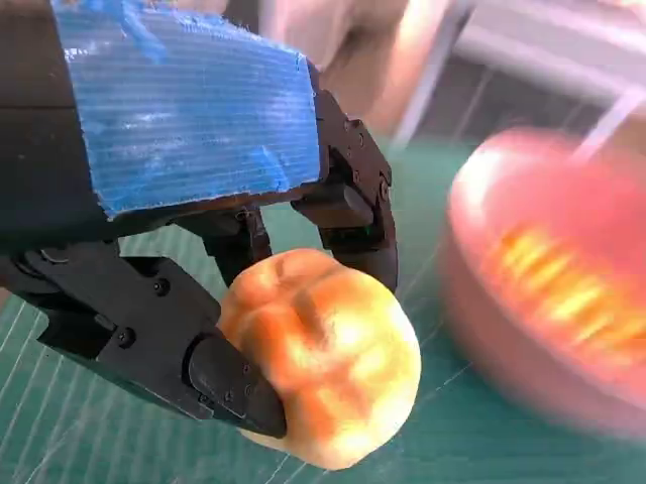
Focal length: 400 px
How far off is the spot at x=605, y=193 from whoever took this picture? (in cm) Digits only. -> 29.3
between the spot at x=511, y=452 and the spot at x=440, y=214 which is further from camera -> spot at x=440, y=214
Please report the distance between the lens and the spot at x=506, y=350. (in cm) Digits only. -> 19.8
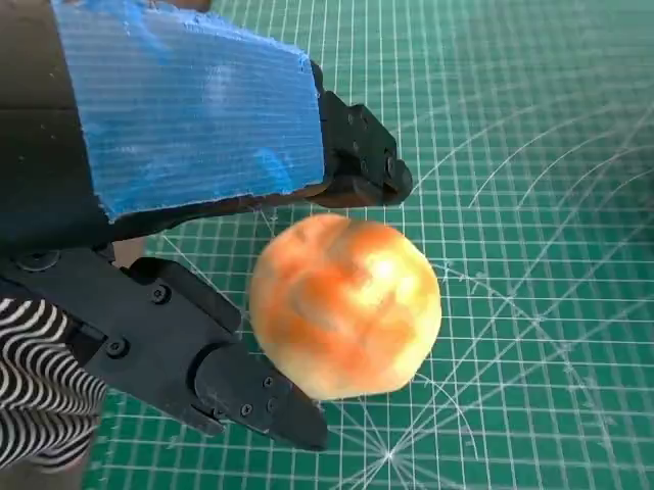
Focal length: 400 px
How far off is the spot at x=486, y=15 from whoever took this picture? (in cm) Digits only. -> 27.2
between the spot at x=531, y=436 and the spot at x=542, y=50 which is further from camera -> spot at x=542, y=50
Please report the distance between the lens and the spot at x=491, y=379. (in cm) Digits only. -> 16.9
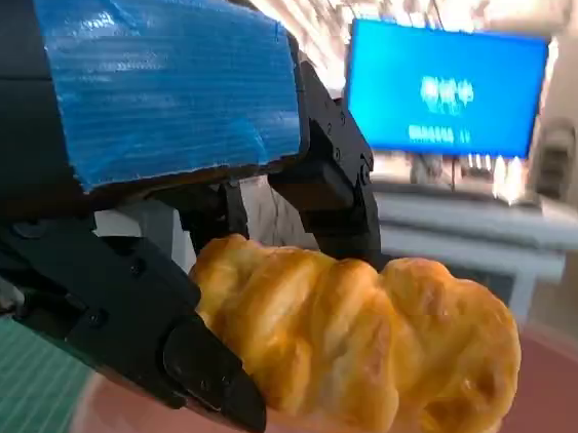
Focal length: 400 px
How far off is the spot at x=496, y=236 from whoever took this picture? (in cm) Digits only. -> 95.6
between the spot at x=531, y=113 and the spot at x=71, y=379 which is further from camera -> spot at x=531, y=113
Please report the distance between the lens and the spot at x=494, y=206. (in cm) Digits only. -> 103.9
